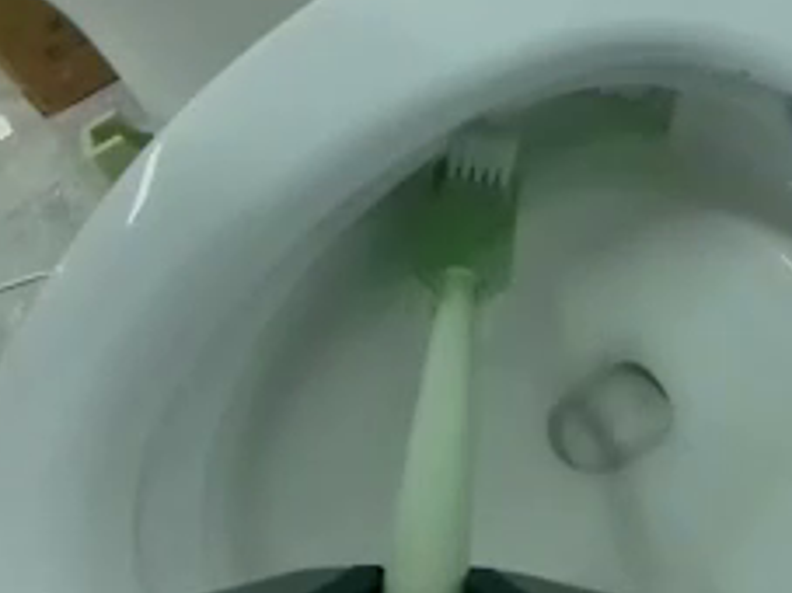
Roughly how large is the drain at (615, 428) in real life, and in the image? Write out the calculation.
Real span ≈ 7.5 cm
Edges: (579, 378), (638, 460)
Span in the image = √((638 - 579)² + (460 - 378)²) = 101 px
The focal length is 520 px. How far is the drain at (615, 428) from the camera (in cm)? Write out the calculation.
Distance = focal length · real span / span in the image = 520 · 7.5 / 101 = 38.6 cm
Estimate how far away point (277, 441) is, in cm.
25.8
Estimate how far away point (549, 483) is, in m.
0.35
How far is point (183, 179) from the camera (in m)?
0.16
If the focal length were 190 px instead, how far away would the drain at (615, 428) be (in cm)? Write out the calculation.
Distance = focal length · real span / span in the image = 190 · 7.5 / 101 = 14.1 cm
